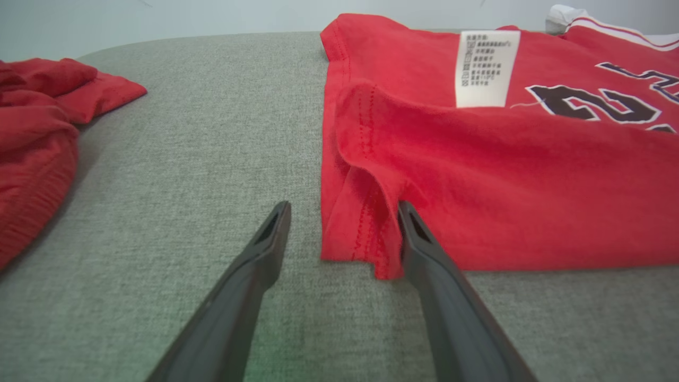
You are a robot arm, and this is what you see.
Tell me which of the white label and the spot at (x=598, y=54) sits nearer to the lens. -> the white label
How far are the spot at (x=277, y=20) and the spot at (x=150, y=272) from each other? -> 43.2 centimeters
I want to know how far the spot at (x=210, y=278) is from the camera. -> 9.5 centimeters
